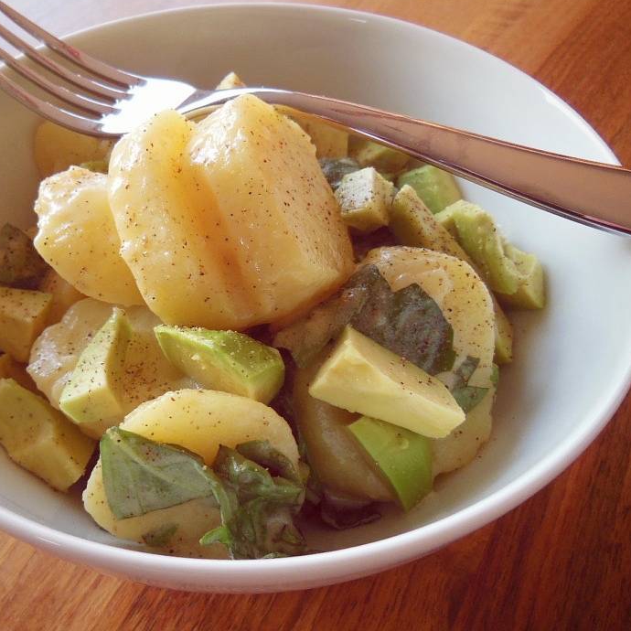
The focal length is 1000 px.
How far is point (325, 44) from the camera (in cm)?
25.1
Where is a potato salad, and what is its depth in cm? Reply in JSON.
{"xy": [240, 329], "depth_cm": 19.7}
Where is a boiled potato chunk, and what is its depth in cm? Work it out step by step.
Position in the image: (228, 218)
Endpoints: (120, 141), (332, 291)
Span in pixels = √((332 - 120)² + (291 - 141)²) = 260 px
Real span ≈ 5.0 cm
Depth = focal length × real span / span in pixels = 1000 × 5.0 / 260 = 19.2 cm
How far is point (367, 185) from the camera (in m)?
0.213
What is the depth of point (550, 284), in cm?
20.6
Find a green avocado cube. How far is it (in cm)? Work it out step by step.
Position in the image: (224, 360)
Endpoints: (155, 336), (283, 380)
Span in pixels = √((283 - 155)² + (380 - 336)²) = 135 px
Real span ≈ 2.5 cm
Depth = focal length × real span / span in pixels = 1000 × 2.5 / 135 = 18.5 cm
